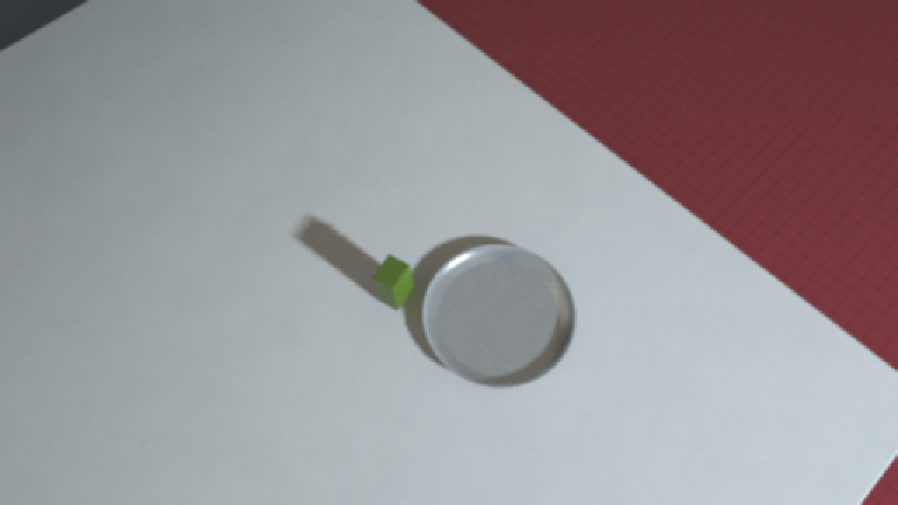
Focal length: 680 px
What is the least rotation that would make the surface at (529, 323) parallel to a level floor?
~0°

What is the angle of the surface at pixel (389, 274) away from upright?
~90°

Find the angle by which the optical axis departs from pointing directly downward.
~27°

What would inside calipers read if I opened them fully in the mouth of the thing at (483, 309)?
~6.4 inches

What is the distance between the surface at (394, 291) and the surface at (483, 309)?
~4.1 inches

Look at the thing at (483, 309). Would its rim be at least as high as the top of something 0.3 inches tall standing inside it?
yes

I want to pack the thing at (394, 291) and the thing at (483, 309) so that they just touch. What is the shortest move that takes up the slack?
~0.7 inches

